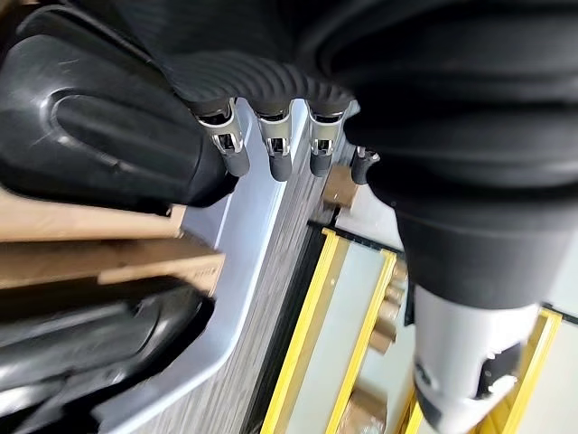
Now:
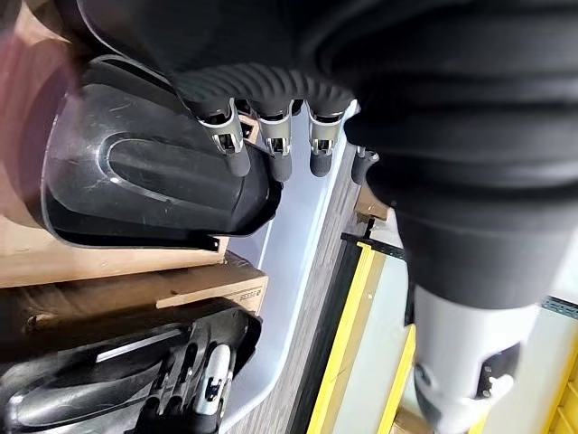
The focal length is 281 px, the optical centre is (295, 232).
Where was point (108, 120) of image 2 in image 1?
[55, 74]
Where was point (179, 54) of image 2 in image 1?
on the gripper
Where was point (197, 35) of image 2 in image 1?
on the gripper
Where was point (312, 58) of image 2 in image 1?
on the gripper
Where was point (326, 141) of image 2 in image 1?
on the gripper
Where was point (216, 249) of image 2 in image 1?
[170, 217]
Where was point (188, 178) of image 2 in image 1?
[141, 143]
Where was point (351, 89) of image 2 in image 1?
on the gripper
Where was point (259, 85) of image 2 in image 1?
on the gripper
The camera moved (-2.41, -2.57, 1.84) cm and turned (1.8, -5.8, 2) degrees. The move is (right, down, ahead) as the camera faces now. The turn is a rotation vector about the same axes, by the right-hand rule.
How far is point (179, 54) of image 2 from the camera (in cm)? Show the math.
In image 1: it moves with the camera, so can't triangulate
Depth by eye ≈ 7.8 cm
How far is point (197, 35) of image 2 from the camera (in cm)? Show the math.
In image 1: it moves with the camera, so can't triangulate
Depth by eye ≈ 7.1 cm
